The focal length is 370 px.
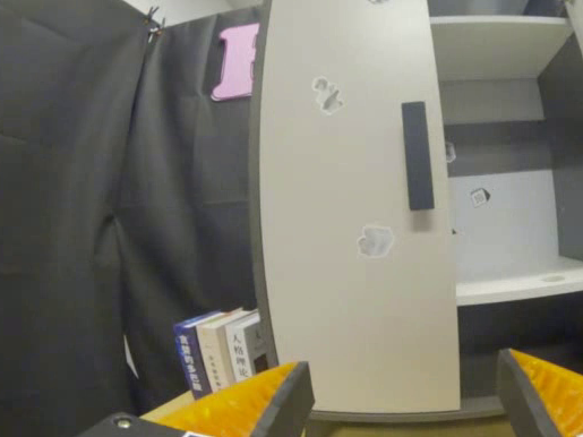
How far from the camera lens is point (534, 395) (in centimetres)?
8.9

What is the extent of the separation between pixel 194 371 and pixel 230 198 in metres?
0.664

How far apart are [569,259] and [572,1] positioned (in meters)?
0.552

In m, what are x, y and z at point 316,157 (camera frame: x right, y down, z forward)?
(0.033, -0.094, 0.493)

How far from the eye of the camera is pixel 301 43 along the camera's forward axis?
51.1 cm

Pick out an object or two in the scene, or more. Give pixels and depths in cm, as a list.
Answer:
- black vertical handle (418, 155): 40.9 cm

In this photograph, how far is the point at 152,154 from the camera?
3.922 feet

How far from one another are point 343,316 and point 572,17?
2.091ft

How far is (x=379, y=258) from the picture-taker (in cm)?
45.6

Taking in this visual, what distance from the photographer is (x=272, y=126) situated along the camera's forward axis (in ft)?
1.709

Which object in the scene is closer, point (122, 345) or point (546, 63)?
point (546, 63)

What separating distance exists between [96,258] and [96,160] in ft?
1.172

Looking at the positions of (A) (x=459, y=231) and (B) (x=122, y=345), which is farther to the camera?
(B) (x=122, y=345)

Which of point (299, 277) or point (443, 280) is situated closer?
point (443, 280)

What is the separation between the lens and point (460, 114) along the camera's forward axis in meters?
0.699

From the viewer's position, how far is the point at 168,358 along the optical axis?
118.6 cm

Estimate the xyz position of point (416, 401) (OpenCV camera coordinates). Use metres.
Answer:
(0.154, 0.302, 0.436)

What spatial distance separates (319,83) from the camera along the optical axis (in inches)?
19.48
